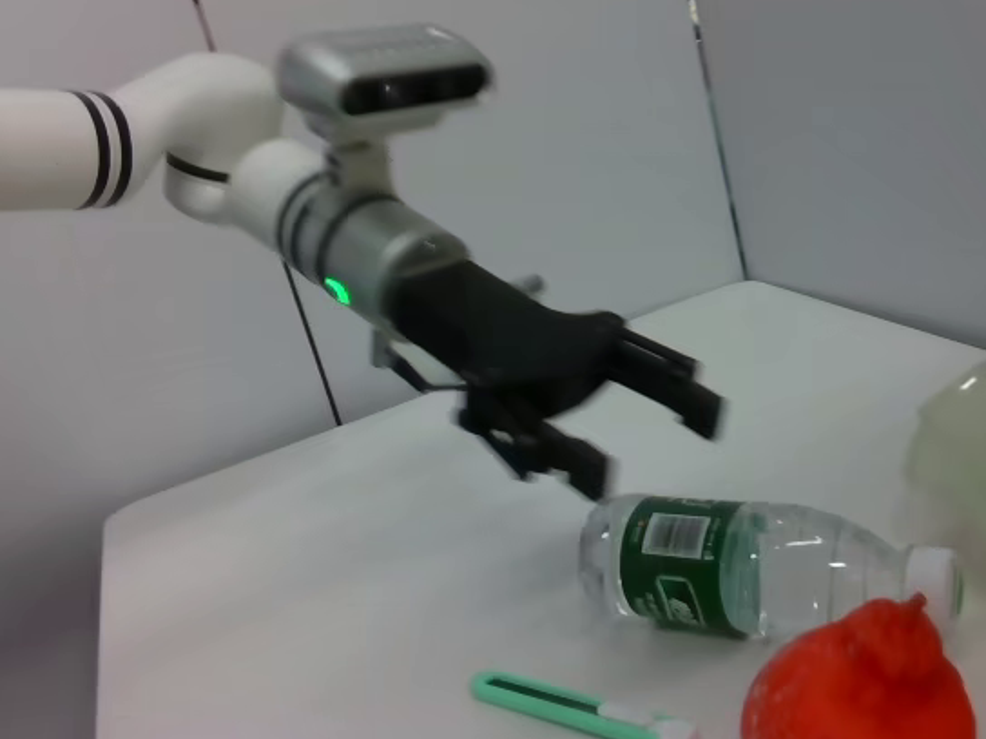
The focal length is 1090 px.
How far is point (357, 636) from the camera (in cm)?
60.5
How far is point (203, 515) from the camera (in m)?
0.82
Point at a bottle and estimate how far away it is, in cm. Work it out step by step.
Pixel: (744, 571)
Endpoints: (581, 558), (961, 583)
Span in pixels = √((961 - 581)² + (583 - 558)²) = 381 px
True span ≈ 18.1 cm
Distance from the camera = focal length · true span / span in pixels = 1090 · 18.1 / 381 = 51.8 cm
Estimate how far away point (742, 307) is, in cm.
99.0
